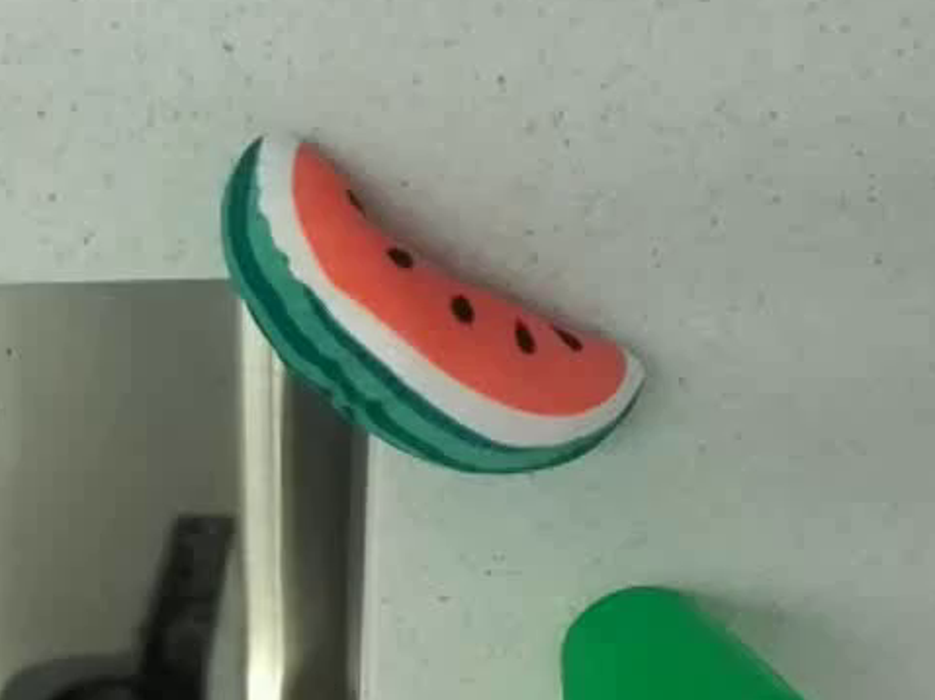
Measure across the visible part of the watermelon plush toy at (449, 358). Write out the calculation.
Real span: about 12.1 cm
Opposite edges: (221, 210), (589, 449)
Span in pixels = sqrt((589 - 221)^2 + (449 - 210)^2) = 439 px
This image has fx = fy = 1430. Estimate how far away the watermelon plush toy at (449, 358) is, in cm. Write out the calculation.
Depth = focal length * real span / span in pixels = 1430 * 12.1 / 439 = 39.4 cm
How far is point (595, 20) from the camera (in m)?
0.40
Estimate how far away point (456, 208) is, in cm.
41.2
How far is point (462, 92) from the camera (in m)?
0.40
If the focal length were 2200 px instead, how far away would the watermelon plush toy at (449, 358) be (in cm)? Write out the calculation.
Depth = focal length * real span / span in pixels = 2200 * 12.1 / 439 = 60.6 cm
